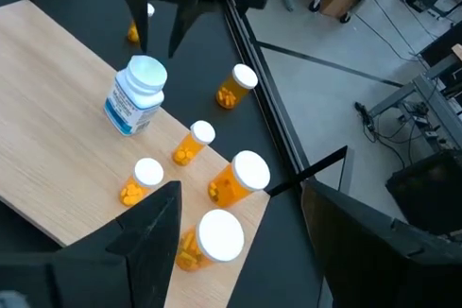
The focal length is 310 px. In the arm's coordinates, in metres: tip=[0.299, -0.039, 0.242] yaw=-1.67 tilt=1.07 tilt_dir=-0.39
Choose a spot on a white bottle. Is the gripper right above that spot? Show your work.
White bottle: at (136, 95)
Where the gripper would land: (109, 291)
Error right in the picture ≈ -0.021 m, after correcting for the viewing angle (in raw pixels, the point is right of the landing spot)
Error up in the picture ≈ 0.160 m
Picture right, in the arm's axes = (cos(yaw), sin(yaw)) = (cos(-1.67), sin(-1.67)) = (-0.099, -0.995)
Picture up, in the arm's axes = (-sin(yaw), cos(yaw)) = (0.995, -0.099)
Move = error right · picture right + error up · picture up = -0.021 · (-0.099, -0.995) + 0.160 · (0.995, -0.099) = (0.161, 0.005) m
Target = tip + move = (0.299, -0.039) + (0.161, 0.005) = (0.460, -0.034) m
Distance to move = √(0.161² + 0.005²) = 0.161 m
Lined up (within 0.02 m)? 0.161 ≥ 0.02, so no
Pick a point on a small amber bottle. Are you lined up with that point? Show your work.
Small amber bottle: at (241, 81)
Where the gripper would land: (109, 291)
Error right in the picture ≈ 0.138 m
Error up in the picture ≈ 0.307 m
Picture right, in the arm's axes = (cos(yaw), sin(yaw)) = (cos(-1.67), sin(-1.67)) = (-0.099, -0.995)
Picture up, in the arm's axes = (-sin(yaw), cos(yaw)) = (0.995, -0.099)
Move = error right · picture right + error up · picture up = 0.138 · (-0.099, -0.995) + 0.307 · (0.995, -0.099) = (0.292, -0.168) m
Target = tip + move = (0.299, -0.039) + (0.292, -0.168) = (0.591, -0.207) m
Distance to move = √(0.292² + (-0.168)²) = 0.337 m
Lined up (within 0.02 m)? 0.337 ≥ 0.02, so no
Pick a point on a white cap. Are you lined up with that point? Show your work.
White cap: at (220, 232)
Where the gripper would land: (109, 291)
Error right in the picture ≈ 0.073 m
Error up in the picture ≈ 0.042 m
Picture right, in the arm's axes = (cos(yaw), sin(yaw)) = (cos(-1.67), sin(-1.67)) = (-0.099, -0.995)
Picture up, in the arm's axes = (-sin(yaw), cos(yaw)) = (0.995, -0.099)
Move = error right · picture right + error up · picture up = 0.073 · (-0.099, -0.995) + 0.042 · (0.995, -0.099) = (0.035, -0.077) m
Target = tip + move = (0.299, -0.039) + (0.035, -0.077) = (0.334, -0.116) m
Distance to move = √(0.035² + (-0.077)²) = 0.085 m
Lined up (within 0.02 m)? 0.085 ≥ 0.02, so no
